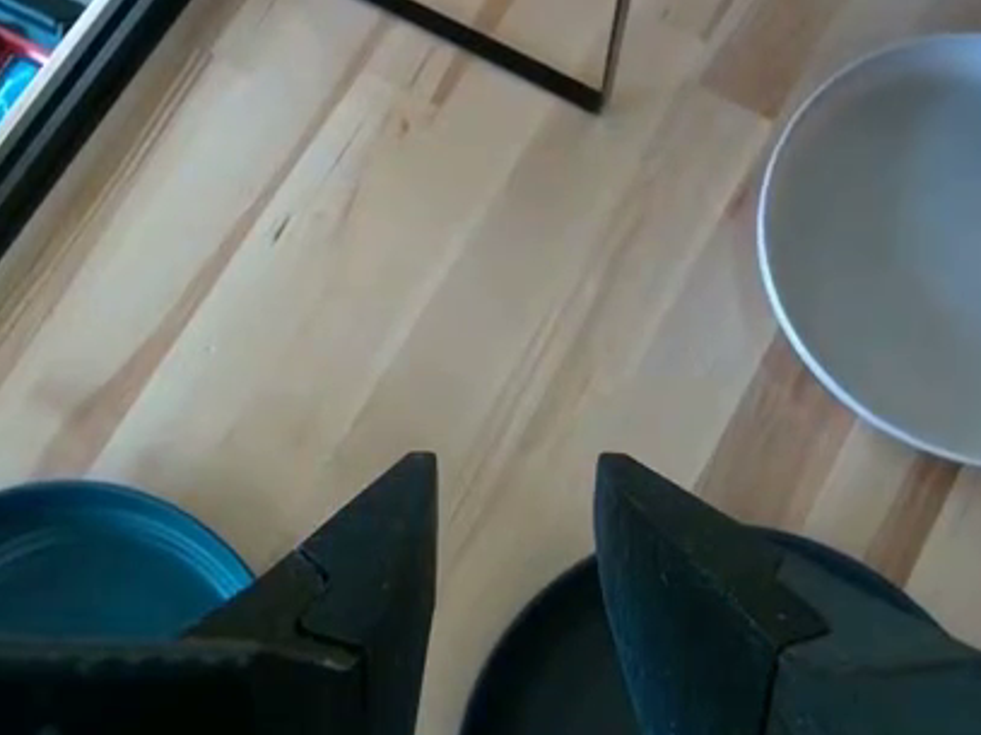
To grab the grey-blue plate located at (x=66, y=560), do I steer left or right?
left
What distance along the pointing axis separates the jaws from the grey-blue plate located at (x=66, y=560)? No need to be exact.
171 mm
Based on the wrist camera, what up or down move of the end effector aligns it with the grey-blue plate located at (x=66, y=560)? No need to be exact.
down: 132 mm
